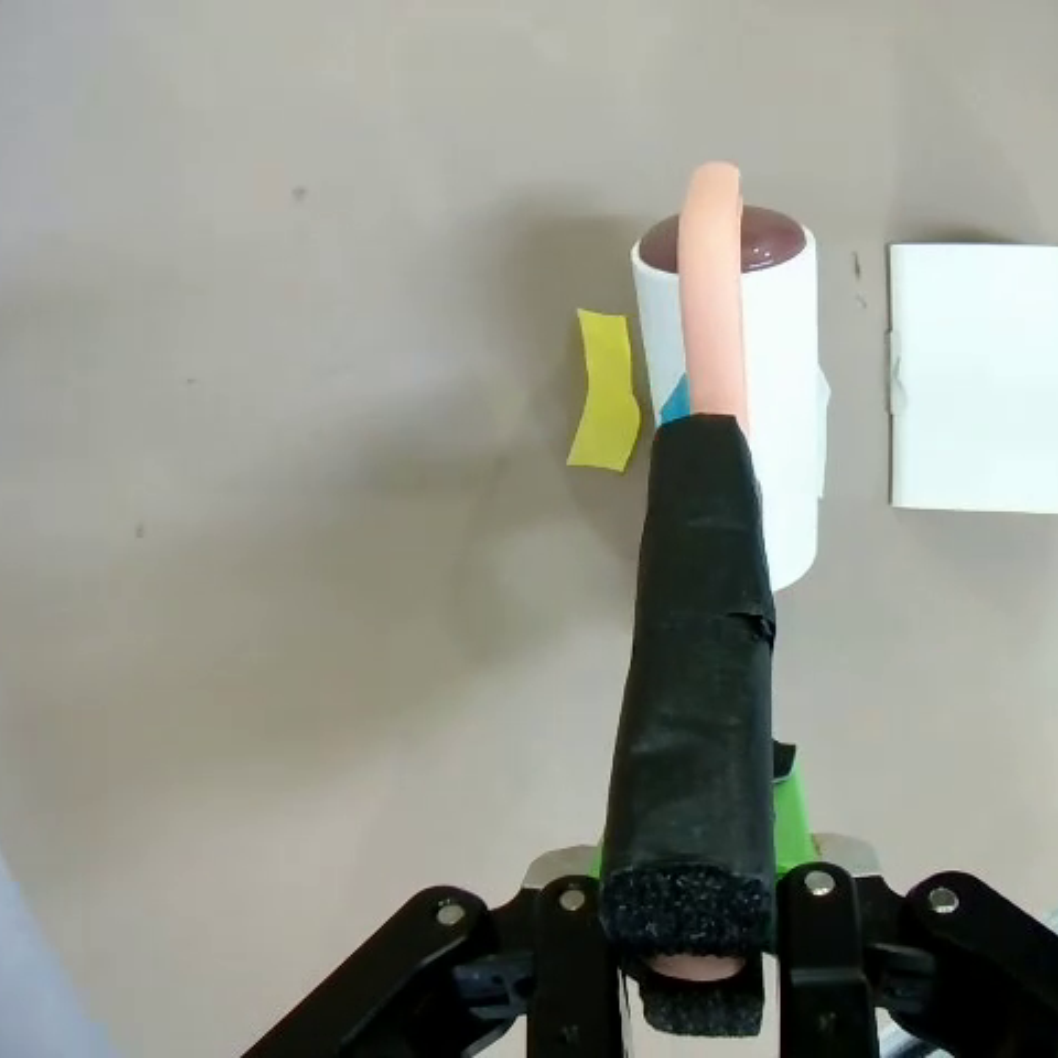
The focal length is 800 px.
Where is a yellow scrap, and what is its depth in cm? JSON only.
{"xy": [605, 391], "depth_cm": 23.5}
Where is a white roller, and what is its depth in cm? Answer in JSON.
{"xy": [781, 375], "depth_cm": 18.1}
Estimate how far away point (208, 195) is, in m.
0.17
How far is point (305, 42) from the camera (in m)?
0.17
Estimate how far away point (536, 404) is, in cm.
22.9
